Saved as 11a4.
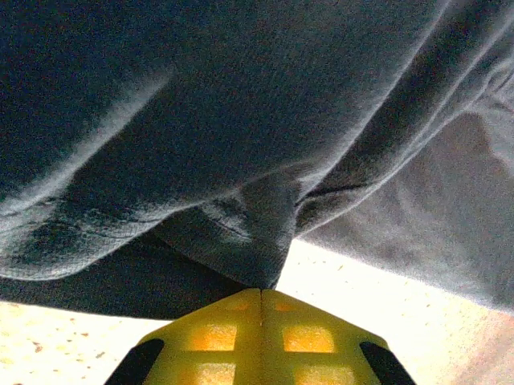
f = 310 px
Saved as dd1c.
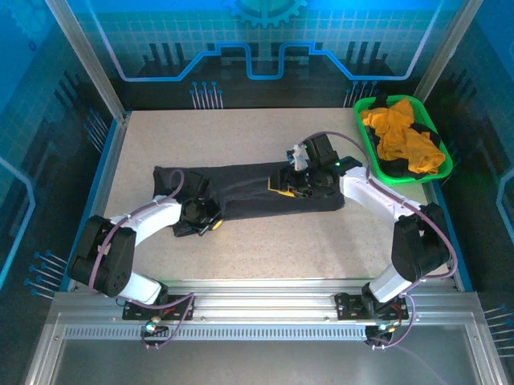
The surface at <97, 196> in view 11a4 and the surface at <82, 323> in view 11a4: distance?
About 57 mm, straight-line.
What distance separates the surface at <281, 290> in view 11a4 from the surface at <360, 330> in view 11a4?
Just about 70 mm.
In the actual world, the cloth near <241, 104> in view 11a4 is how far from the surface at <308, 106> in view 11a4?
I get 15 mm.
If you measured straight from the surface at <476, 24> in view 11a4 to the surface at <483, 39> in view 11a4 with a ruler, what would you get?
About 4 mm, straight-line.
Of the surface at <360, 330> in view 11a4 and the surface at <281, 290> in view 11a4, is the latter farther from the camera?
Yes.
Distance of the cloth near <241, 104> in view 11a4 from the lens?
I'd estimate 68 mm.
